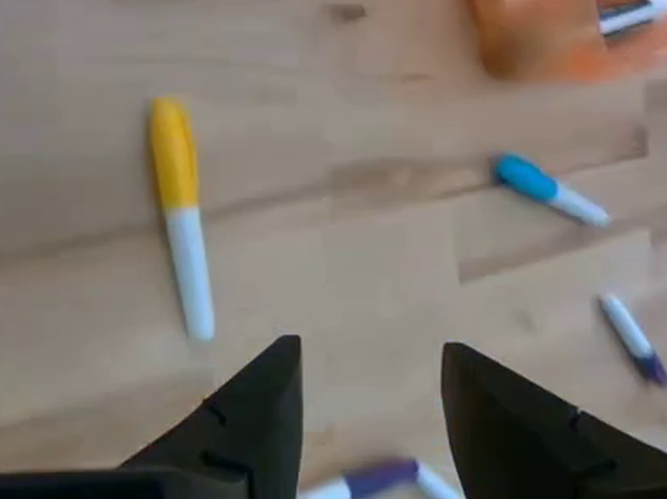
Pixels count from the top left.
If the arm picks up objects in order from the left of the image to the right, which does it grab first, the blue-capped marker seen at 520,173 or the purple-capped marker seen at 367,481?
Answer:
the purple-capped marker
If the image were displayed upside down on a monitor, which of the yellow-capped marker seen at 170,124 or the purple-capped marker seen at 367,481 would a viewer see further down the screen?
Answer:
the yellow-capped marker
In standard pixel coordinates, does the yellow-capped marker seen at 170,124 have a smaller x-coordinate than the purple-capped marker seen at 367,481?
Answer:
yes
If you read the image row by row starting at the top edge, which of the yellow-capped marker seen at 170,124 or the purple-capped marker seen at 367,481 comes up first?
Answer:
the yellow-capped marker
